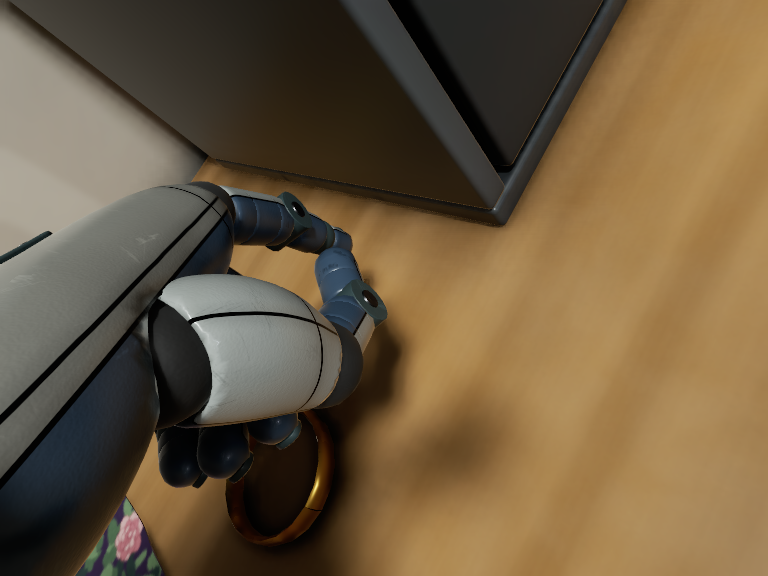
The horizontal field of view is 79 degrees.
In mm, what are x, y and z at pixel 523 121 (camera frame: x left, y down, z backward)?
(-65, -77, -218)

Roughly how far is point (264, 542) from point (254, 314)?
17.6 centimetres

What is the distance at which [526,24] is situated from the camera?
200 mm

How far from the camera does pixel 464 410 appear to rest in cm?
20.2

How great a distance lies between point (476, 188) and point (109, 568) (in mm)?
311

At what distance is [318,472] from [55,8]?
1.027ft

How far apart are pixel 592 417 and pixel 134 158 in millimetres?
472

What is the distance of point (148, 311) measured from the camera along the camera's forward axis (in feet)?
0.257

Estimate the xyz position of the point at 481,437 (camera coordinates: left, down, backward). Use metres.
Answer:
(-0.040, 0.061, -0.193)

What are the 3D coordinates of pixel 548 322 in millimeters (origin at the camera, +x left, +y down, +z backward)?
(-70, 15, -198)

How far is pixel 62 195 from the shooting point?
0.434 metres

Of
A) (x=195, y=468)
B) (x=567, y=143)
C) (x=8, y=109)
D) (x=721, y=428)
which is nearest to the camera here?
(x=195, y=468)

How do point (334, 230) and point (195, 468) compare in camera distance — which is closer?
point (195, 468)

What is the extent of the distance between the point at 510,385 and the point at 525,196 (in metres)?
0.097

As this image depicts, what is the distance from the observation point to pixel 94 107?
43.3 centimetres

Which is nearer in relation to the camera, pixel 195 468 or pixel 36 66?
pixel 195 468

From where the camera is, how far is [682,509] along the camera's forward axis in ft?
0.479

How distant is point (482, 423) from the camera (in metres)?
0.195

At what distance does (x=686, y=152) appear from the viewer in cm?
19.7

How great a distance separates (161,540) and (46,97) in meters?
0.378

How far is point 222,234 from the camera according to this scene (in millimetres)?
108

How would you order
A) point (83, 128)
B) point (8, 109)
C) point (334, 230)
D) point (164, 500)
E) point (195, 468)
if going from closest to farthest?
point (195, 468)
point (334, 230)
point (164, 500)
point (8, 109)
point (83, 128)

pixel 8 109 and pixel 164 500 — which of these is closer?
pixel 164 500
